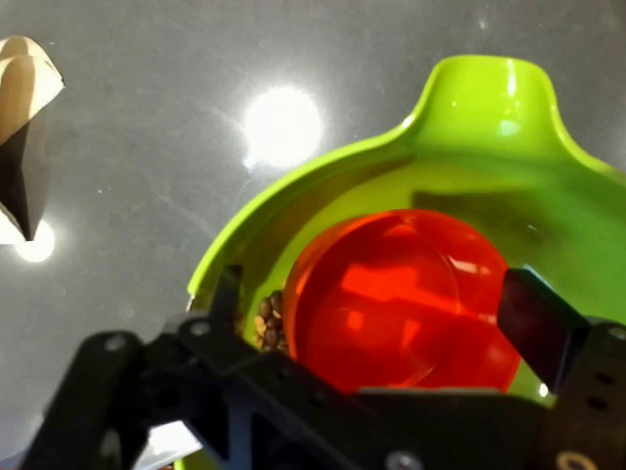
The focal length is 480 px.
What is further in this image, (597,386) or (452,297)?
(452,297)

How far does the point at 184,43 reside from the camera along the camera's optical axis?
244 millimetres

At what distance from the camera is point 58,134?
0.26m

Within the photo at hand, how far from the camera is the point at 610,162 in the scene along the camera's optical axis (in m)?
0.22

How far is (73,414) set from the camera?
84 millimetres

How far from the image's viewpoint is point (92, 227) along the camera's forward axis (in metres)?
0.26

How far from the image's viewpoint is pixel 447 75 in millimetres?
146

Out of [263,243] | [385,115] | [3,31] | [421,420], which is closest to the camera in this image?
[421,420]

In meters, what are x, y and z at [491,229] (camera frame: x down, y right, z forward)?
(-0.002, 0.075, 0.207)

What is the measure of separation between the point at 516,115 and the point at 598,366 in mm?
79

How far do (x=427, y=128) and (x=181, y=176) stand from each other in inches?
5.66

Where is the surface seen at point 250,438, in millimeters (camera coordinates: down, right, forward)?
(42, -13, 97)

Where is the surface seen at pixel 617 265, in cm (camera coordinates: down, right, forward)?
(1.1, 10.8, 17.7)

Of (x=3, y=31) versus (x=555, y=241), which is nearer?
(x=555, y=241)

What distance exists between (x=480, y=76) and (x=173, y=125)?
0.16 m

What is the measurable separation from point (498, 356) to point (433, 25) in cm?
15.1

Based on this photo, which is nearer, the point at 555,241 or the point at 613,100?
the point at 555,241

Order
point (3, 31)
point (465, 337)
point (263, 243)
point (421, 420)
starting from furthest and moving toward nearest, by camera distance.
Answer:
point (3, 31) → point (465, 337) → point (263, 243) → point (421, 420)

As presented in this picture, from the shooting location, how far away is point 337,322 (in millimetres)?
220

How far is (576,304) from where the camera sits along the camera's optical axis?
7.94 inches

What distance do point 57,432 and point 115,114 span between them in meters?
0.21

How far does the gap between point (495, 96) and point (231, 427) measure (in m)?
0.12

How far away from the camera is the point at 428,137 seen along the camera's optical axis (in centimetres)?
15.8
